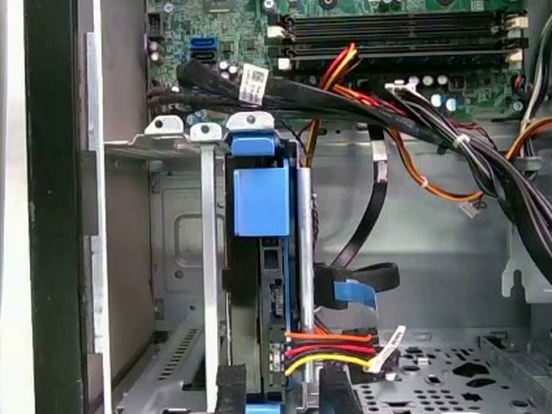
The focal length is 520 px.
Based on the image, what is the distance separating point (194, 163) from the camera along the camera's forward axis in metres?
0.351

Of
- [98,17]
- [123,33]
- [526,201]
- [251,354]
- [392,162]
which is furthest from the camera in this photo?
[392,162]

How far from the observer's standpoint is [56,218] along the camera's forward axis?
0.184 meters

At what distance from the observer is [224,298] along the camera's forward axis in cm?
20.8

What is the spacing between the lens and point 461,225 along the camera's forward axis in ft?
1.171

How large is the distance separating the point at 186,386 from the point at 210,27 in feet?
0.727

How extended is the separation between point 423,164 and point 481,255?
73 mm

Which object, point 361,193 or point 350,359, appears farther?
point 361,193

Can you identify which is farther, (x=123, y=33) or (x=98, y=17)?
(x=123, y=33)

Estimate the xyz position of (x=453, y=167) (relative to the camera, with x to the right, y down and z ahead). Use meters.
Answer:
(0.119, -0.027, 0.352)

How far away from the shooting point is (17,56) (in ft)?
1.164

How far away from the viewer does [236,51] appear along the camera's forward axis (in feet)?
1.100

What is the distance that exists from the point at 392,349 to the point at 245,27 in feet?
0.722

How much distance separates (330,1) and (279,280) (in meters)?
0.208

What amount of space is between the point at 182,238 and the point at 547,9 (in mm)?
285

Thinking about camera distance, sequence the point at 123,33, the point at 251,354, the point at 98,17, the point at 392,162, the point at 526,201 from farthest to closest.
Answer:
the point at 392,162, the point at 123,33, the point at 526,201, the point at 251,354, the point at 98,17

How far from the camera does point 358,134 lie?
34.9 cm

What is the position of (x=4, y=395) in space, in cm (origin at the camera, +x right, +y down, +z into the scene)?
(-19.7, 13.6, 36.9)

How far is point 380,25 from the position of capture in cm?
32.8

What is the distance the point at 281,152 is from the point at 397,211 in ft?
0.554

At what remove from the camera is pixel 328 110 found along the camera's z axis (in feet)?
0.888

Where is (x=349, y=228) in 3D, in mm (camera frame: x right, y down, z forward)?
(50, 14, 357)

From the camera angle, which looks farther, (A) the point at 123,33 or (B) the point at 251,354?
(A) the point at 123,33
